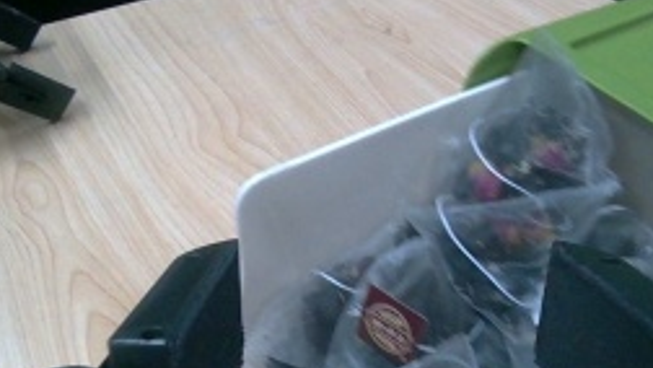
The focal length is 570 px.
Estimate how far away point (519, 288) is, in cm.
17.5
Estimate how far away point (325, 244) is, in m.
0.189
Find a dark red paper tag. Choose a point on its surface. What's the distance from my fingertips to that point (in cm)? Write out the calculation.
Where the fingertips would meet: pixel (380, 291), depth: about 11.2 cm
Dark red paper tag: pixel (392, 325), depth: about 15.9 cm
Ahead = object depth - fingertip depth = 15.9 - 11.2 = 4.7 cm
Right of the fingertips: about 0.7 cm
Down from the fingertips: about 1.2 cm
Straight-line distance = sqrt(ahead^2 + right^2 + down^2) = sqrt(4.7^2 + 0.7^2 + 1.2^2) = 4.9 cm
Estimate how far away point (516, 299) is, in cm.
17.5
